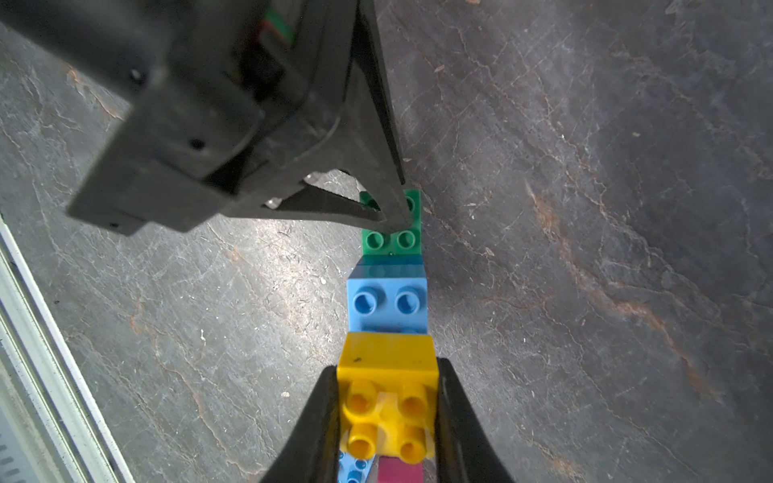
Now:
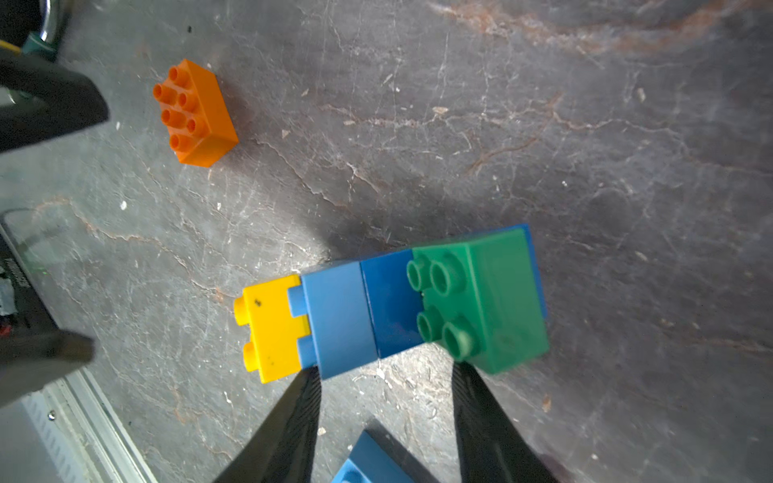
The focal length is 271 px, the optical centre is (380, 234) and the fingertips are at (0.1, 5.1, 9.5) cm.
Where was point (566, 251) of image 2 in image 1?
[503, 373]
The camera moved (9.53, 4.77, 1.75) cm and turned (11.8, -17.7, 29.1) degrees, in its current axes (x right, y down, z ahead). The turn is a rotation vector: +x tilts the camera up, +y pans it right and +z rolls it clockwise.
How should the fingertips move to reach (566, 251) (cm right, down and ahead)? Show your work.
Match in image 1: (503, 373)
Lens distortion: small
Corrected for the turn = (503, 373) rotated by (-11.8, 17.7, -29.1) degrees = (752, 362)
Shift in x = 752 − 566 = 186 px
Pixels from centre = 752 − 380 = 372 px
Depth = (focal length × move right − pixels from centre × move ahead) ÷ shift = (271 × 9.53 − 372 × 1.75) ÷ 186 = (2582.63 − 651) ÷ 186 = 1931.63 ÷ 186 = 10.4 cm
Right of the camera = (x − centre x) × depth ÷ focal length = (566 − 380) × 10.4 ÷ 271 = 7.1 cm
Down from the camera = (y − centre y) × depth ÷ focal length = (251 − 234) × 10.4 ÷ 271 = 0.7 cm
Offset = (right, down, depth) − fingertips = (7.1, 0.7, 10.4) − (0.1, 5.1, 9.5) = (7.0, -4.4, 0.9) cm
Between the fingers? no
